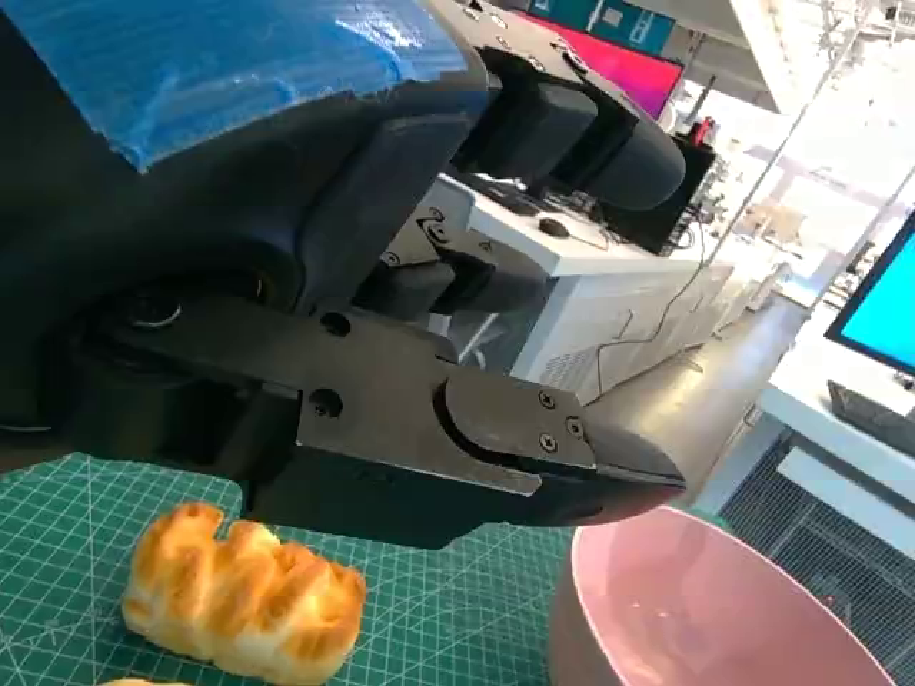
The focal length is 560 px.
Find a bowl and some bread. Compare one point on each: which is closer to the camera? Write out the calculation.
Bowl: pixel (665, 600), depth: about 36.9 cm
Bread: pixel (249, 603), depth: about 25.7 cm
Comparison: 25.7 < 36.9
Closer to the camera: bread
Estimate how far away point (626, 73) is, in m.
1.37
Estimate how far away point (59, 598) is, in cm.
25.3
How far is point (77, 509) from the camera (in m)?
0.29
